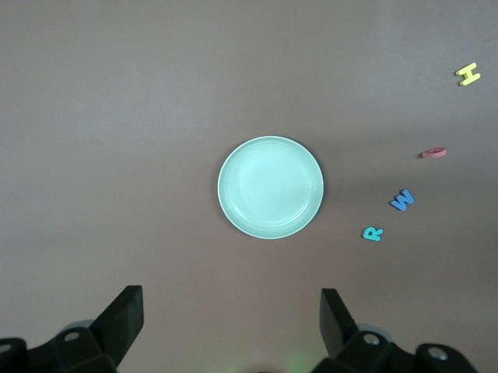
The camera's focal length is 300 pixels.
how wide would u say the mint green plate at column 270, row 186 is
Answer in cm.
I'd say 19.9 cm.
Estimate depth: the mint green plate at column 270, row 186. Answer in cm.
The camera is 58.8 cm from the mint green plate at column 270, row 186.
